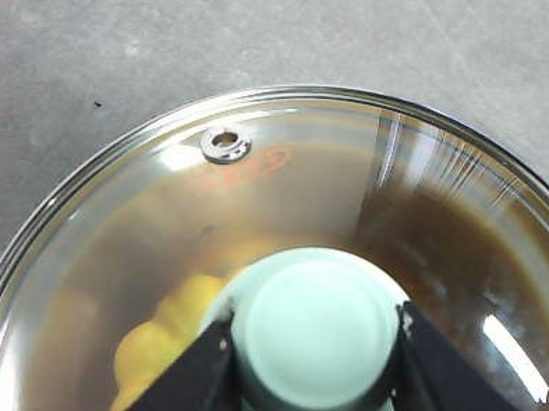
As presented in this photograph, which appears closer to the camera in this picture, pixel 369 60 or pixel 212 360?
pixel 212 360

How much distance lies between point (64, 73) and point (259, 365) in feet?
0.95

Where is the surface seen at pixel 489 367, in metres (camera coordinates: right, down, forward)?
(0.057, 0.043, 0.167)

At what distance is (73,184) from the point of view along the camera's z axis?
0.540ft

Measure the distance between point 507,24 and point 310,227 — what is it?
257 mm

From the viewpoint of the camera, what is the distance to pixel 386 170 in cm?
17.7

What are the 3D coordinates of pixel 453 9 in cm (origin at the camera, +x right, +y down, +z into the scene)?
(10.8, -11.9, 37.3)

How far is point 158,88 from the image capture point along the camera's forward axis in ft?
1.15

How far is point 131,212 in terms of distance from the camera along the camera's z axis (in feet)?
0.56

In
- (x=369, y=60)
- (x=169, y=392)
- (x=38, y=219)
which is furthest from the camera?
(x=369, y=60)

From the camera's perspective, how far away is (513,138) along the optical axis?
339 millimetres

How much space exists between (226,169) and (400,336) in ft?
0.27

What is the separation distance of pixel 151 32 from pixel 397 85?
144 millimetres

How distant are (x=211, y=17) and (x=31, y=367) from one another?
0.26 metres

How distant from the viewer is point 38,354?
159mm

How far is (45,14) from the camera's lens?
0.37m

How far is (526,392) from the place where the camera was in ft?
0.53

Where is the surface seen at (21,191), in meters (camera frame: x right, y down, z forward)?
(-0.126, -0.007, 0.327)

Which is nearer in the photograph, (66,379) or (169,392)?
(169,392)

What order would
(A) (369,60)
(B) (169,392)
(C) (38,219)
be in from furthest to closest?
(A) (369,60), (C) (38,219), (B) (169,392)

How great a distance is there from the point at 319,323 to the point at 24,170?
26.3cm

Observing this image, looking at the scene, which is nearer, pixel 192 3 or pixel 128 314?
pixel 128 314

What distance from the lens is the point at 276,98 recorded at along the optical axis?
17.5 cm
